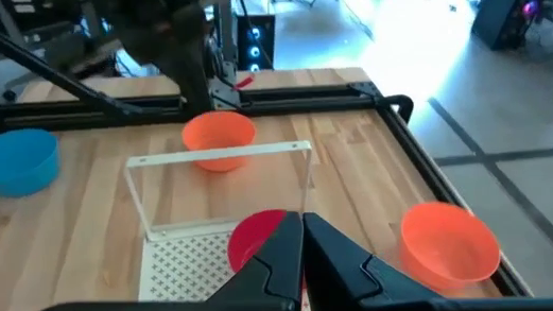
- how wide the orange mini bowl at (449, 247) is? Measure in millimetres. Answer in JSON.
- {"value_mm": 121}
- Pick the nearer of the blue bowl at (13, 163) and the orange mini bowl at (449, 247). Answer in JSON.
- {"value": "orange mini bowl"}
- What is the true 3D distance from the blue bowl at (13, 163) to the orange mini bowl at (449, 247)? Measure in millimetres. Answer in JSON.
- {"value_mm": 666}
